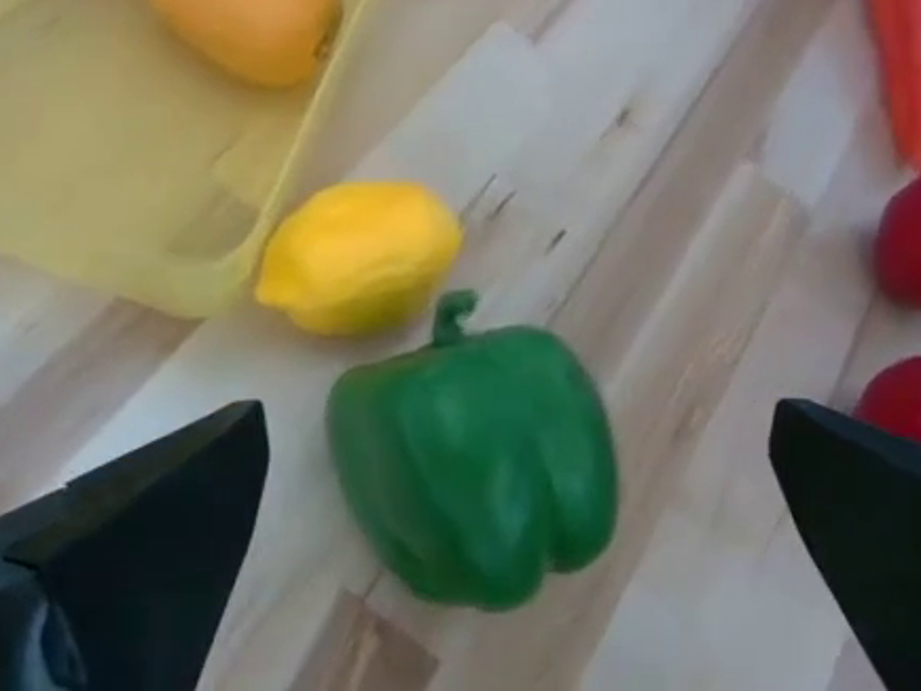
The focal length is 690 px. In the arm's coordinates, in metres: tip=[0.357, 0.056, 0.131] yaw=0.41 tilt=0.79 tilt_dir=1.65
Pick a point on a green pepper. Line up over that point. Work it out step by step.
Green pepper: at (473, 456)
Where the gripper would land: (408, 498)
Offset right in the picture ≈ 0.013 m
Offset up in the picture ≈ 0.010 m
Picture right, in the arm's axes = (cos(yaw), sin(yaw)) = (cos(0.41), sin(0.41)) = (0.917, 0.399)
Picture up, in the arm's axes = (-sin(yaw), cos(yaw)) = (-0.399, 0.917)
Move = offset right · picture right + offset up · picture up = 0.013 · (0.917, 0.399) + 0.010 · (-0.399, 0.917) = (0.008, 0.014) m
New position = tip + move = (0.357, 0.056) + (0.008, 0.014) = (0.365, 0.070) m
Distance to move = √(0.008² + 0.014²) = 0.016 m
Lined up before moving (within 0.02 m)? 0.016 < 0.02, so yes
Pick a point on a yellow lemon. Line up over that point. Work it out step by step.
Yellow lemon: at (360, 257)
Where the gripper would land: (408, 498)
Offset right in the picture ≈ -0.014 m
Offset up in the picture ≈ 0.074 m
Picture right, in the arm's axes = (cos(yaw), sin(yaw)) = (cos(0.41), sin(0.41)) = (0.917, 0.399)
Picture up, in the arm's axes = (-sin(yaw), cos(yaw)) = (-0.399, 0.917)
Move = offset right · picture right + offset up · picture up = -0.014 · (0.917, 0.399) + 0.074 · (-0.399, 0.917) = (-0.042, 0.062) m
New position = tip + move = (0.357, 0.056) + (-0.042, 0.062) = (0.315, 0.118) m
Distance to move = √((-0.042)² + 0.062²) = 0.075 m
Lined up before moving (within 0.02 m)? 0.075 ≥ 0.02, so no
